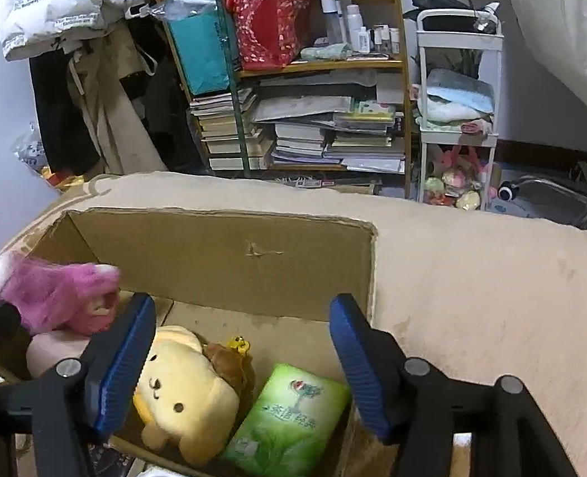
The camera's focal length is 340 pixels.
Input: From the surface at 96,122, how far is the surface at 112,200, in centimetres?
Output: About 70.0 centimetres.
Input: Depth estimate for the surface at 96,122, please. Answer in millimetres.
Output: I'd estimate 969 millimetres.
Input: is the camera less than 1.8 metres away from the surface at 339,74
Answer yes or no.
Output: yes
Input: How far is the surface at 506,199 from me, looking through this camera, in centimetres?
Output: Approximately 93.8 centimetres.
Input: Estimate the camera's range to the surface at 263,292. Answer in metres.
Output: Approximately 0.253 metres.
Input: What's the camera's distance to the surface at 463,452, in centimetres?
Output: Approximately 17.5 centimetres.
